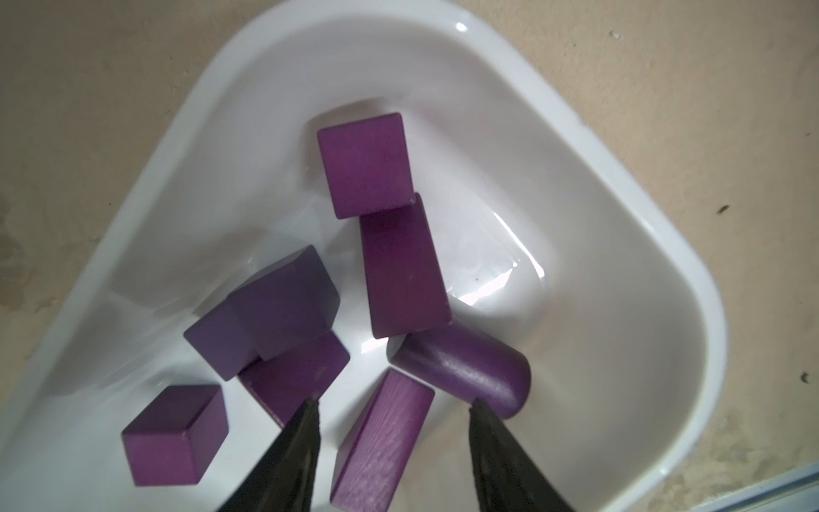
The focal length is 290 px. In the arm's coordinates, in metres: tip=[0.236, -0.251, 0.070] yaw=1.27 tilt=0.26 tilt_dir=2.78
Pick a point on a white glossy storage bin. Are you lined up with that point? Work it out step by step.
White glossy storage bin: at (535, 262)
Spot straight below the gripper: (395, 362)
Gap right in the picture ~ 0.069 m
Gap up in the picture ~ 0.035 m
Picture right, in the arm's axes = (cos(yaw), sin(yaw)) = (cos(1.27), sin(1.27)) = (0.296, 0.955)
Picture up, in the arm's axes = (-sin(yaw), cos(yaw)) = (-0.955, 0.296)
Move = gap right * picture right + gap up * picture up = 0.069 * (0.296, 0.955) + 0.035 * (-0.955, 0.296) = (-0.013, 0.076) m
Target = tip + move = (0.236, -0.251) + (-0.013, 0.076) = (0.223, -0.175) m
Distance to move = sqrt((-0.013)**2 + 0.076**2) = 0.077 m
Lined up (within 0.02 m)? 0.077 >= 0.02, so no
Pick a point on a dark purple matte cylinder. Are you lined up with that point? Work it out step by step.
Dark purple matte cylinder: at (453, 356)
Spot straight below the gripper: (395, 362)
Gap right in the picture ~ 0.024 m
Gap up in the picture ~ 0.003 m
Picture right, in the arm's axes = (cos(yaw), sin(yaw)) = (cos(1.27), sin(1.27)) = (0.296, 0.955)
Picture up, in the arm's axes = (-sin(yaw), cos(yaw)) = (-0.955, 0.296)
Move = gap right * picture right + gap up * picture up = 0.024 * (0.296, 0.955) + 0.003 * (-0.955, 0.296) = (0.004, 0.024) m
Target = tip + move = (0.236, -0.251) + (0.004, 0.024) = (0.240, -0.227) m
Distance to move = sqrt(0.004**2 + 0.024**2) = 0.024 m
Lined up (within 0.02 m)? 0.024 >= 0.02, so no
